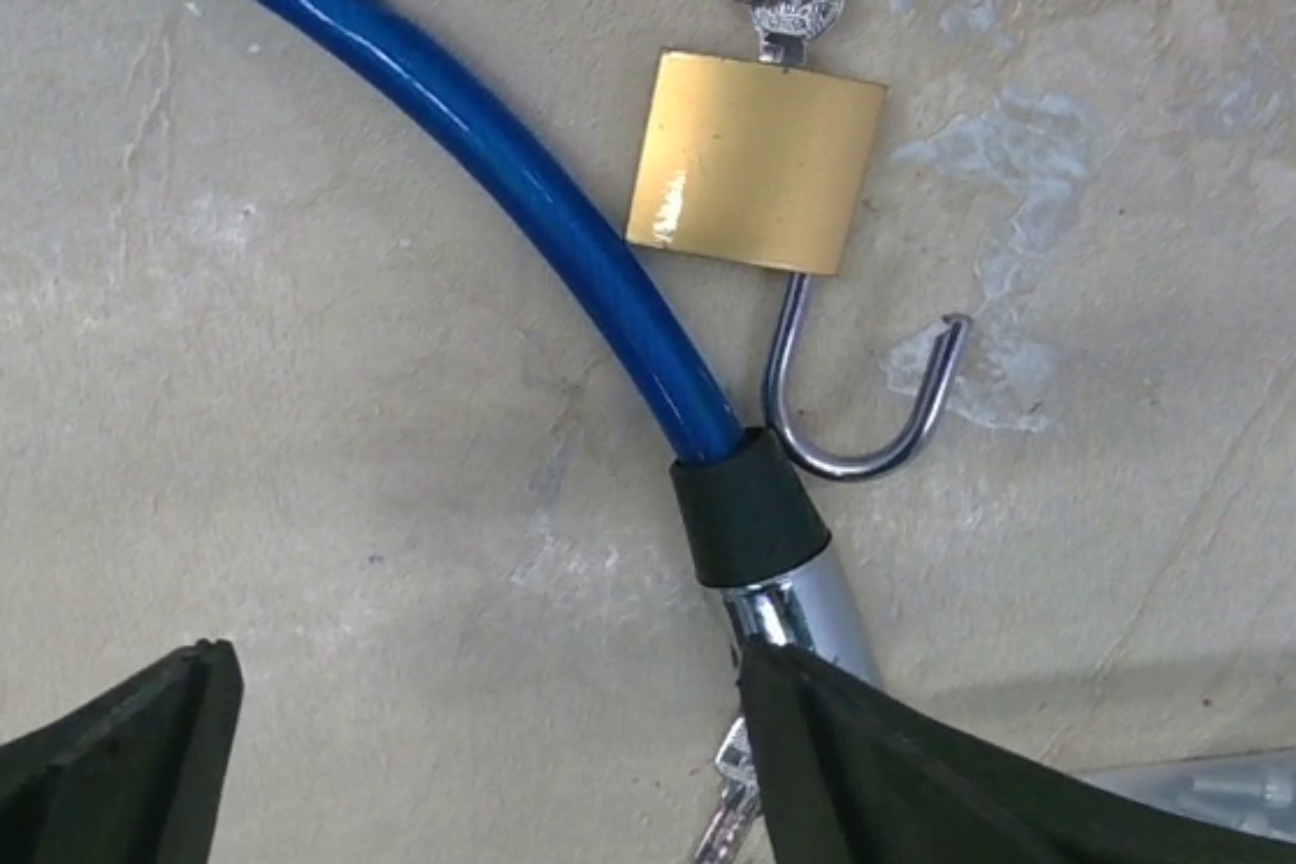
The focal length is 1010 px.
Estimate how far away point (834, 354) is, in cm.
18.3
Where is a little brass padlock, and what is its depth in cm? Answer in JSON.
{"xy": [765, 128], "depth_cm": 16.1}
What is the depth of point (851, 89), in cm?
15.8
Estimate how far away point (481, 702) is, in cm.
20.7
